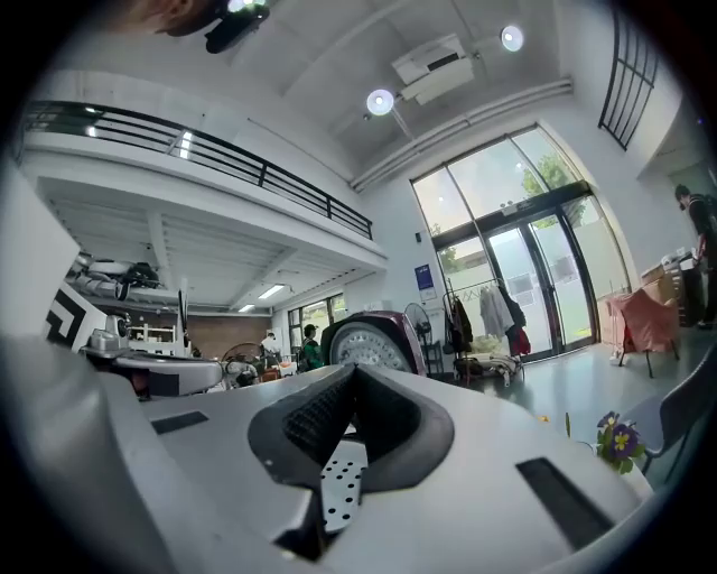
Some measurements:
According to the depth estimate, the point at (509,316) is 6.2 feet from the camera.
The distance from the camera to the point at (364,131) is 11.1 feet.
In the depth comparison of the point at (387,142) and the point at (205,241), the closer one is the point at (205,241).
